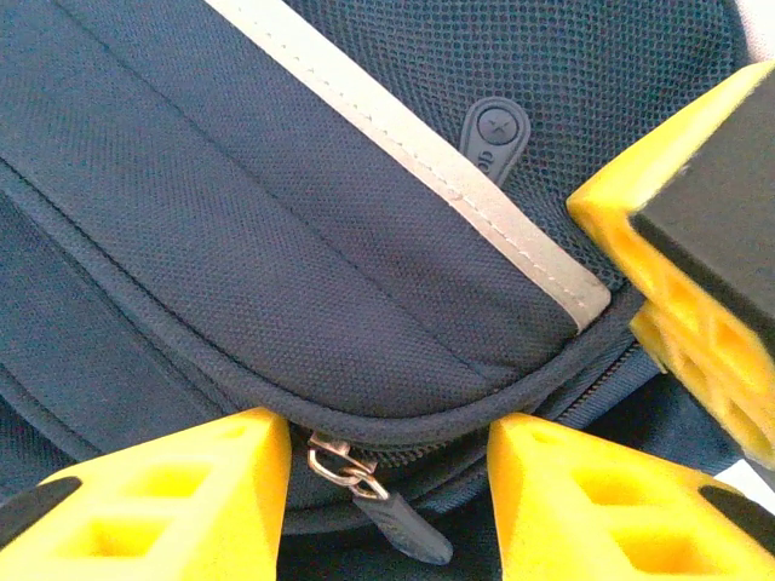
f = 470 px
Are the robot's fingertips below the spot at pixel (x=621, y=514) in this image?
No.
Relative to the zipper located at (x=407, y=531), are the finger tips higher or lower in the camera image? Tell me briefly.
The finger tips are higher in the camera image.
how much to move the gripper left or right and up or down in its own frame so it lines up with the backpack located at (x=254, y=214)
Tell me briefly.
Move 0.025 m to the left and 0.042 m up.
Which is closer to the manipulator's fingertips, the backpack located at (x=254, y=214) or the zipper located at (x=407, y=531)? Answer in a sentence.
Given the backpack and the zipper located at (x=407, y=531), the closer one to the gripper is the zipper.
